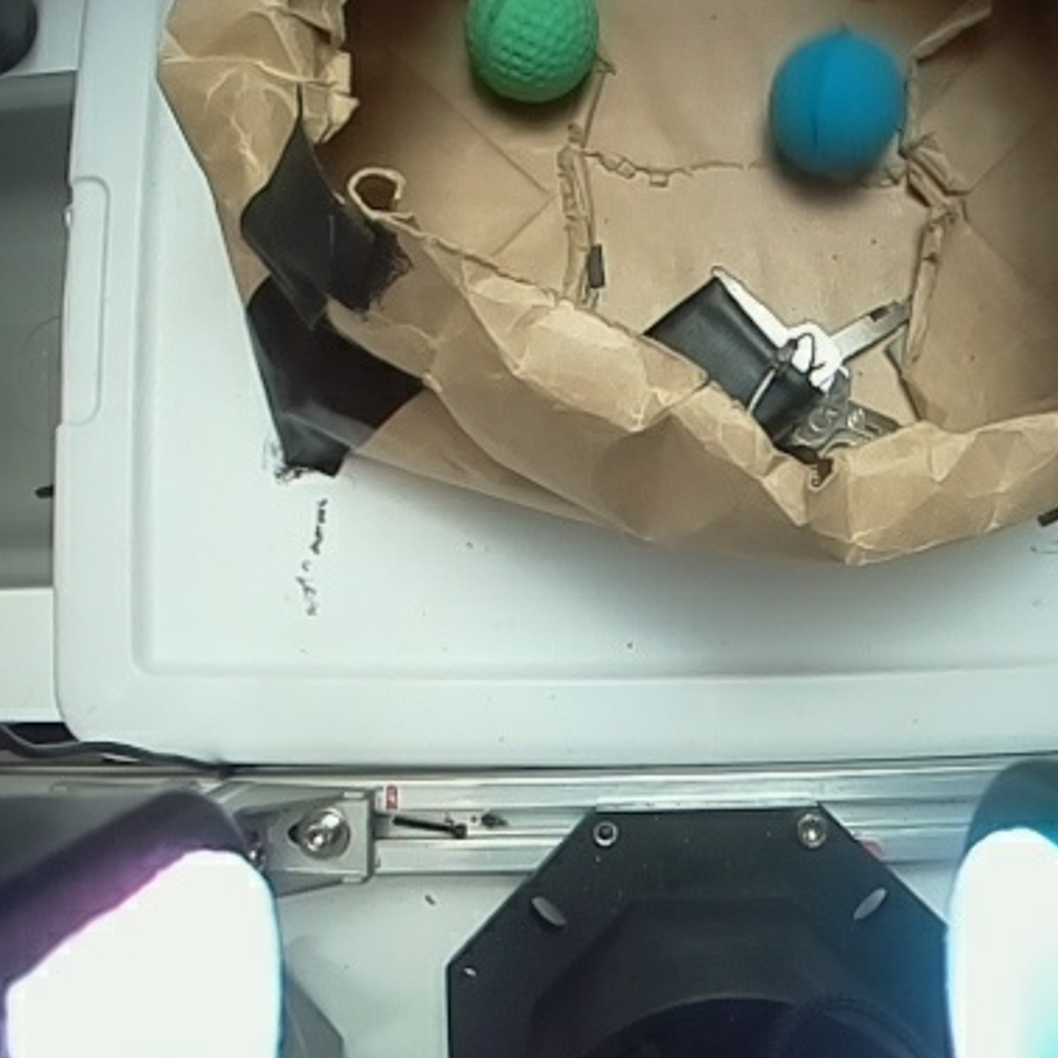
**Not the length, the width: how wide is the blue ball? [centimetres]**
4.0

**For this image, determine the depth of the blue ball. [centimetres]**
27.1

